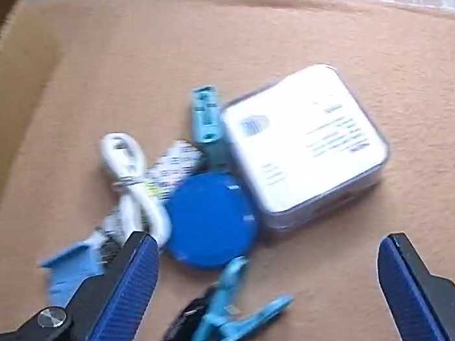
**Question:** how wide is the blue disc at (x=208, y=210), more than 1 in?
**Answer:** Yes.

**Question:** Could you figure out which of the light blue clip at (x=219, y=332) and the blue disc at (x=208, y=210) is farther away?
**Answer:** The blue disc.

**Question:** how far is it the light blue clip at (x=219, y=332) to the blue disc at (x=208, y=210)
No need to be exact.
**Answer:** ~6 cm.

